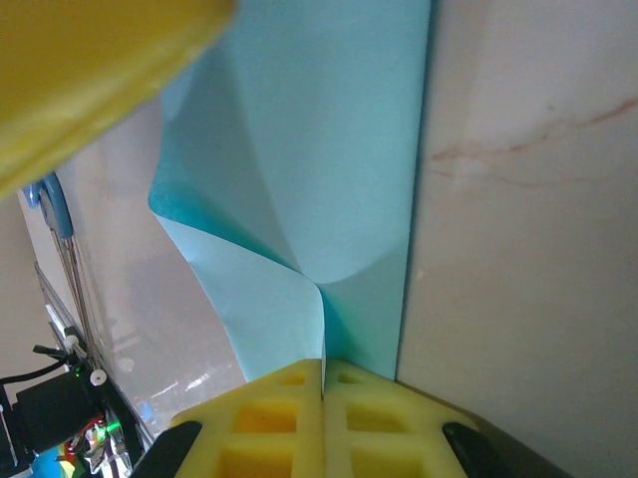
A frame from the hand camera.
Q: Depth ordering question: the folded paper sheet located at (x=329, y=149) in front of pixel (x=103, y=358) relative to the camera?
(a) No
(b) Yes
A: b
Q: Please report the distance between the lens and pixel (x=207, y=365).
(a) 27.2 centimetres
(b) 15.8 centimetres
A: b
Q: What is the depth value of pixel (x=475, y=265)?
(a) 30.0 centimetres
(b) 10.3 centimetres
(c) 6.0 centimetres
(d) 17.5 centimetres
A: c
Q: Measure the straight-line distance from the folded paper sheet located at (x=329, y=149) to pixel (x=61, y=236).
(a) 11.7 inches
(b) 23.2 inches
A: a
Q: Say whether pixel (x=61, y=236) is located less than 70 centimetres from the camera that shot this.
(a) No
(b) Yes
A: b
